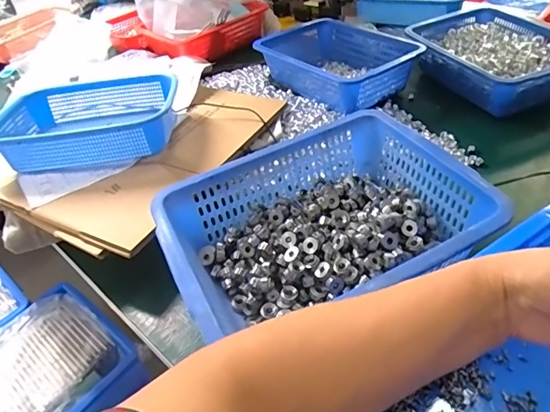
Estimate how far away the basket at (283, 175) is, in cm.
54.9
